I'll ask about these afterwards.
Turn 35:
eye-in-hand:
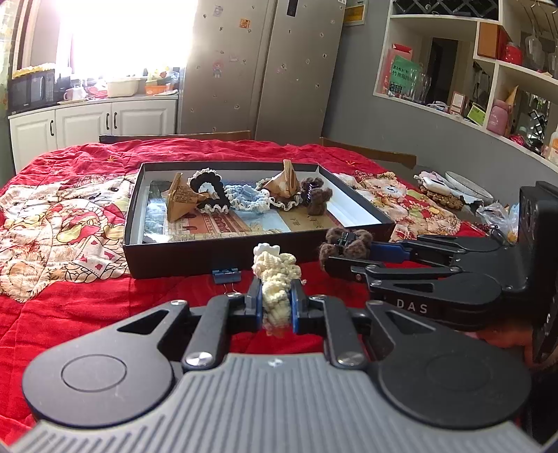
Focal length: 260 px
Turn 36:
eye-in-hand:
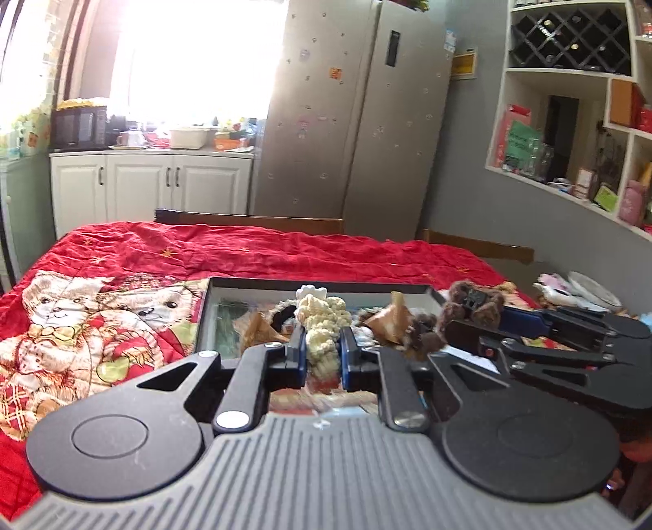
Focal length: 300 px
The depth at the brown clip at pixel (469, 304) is 19 centimeters.
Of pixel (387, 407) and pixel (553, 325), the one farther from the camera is pixel (553, 325).
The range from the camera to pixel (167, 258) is 44 centimeters.
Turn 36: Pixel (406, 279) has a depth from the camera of 53 centimeters.
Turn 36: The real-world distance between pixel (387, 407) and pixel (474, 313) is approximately 14 centimeters.
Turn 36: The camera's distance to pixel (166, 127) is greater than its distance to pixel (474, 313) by 148 centimeters.
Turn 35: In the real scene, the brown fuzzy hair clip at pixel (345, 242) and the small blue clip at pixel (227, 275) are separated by 12 centimeters, point to point.
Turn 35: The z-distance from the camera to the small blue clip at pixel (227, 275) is 24 centimeters.
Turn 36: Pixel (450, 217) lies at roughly 149 centimeters from the camera.
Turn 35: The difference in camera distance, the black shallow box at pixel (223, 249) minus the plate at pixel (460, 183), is -52 centimeters.
